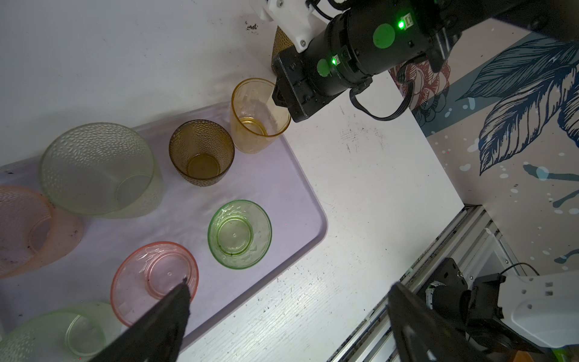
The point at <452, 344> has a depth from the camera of 6.2cm.
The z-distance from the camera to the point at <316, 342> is 31.1cm.
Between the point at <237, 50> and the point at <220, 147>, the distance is 21.8cm.
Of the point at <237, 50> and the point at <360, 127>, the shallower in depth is the point at <237, 50>.
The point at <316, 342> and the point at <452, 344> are 31.3cm apart.
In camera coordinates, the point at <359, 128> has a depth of 46.1cm.
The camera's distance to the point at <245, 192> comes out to 33.0cm.
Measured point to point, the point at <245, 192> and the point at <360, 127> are 29.7cm apart.
